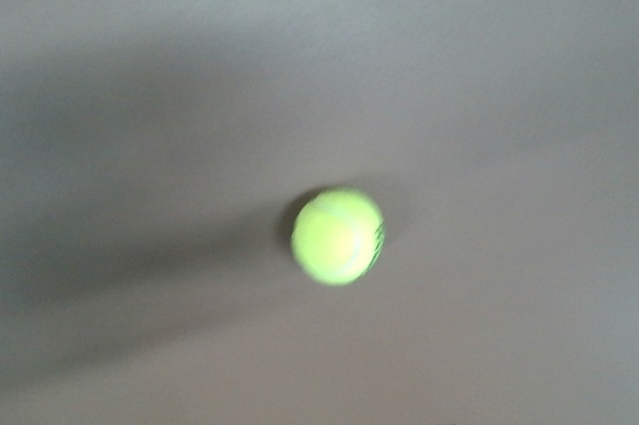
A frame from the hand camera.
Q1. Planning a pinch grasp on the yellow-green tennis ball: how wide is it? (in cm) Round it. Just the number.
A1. 7

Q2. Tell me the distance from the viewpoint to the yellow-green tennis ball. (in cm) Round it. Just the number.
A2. 30

